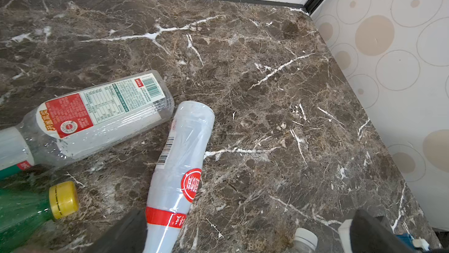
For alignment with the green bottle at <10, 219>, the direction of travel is left.
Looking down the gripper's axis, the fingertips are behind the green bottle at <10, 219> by 0.051 m.
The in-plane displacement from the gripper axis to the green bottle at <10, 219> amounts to 0.198 m left and 0.070 m down.
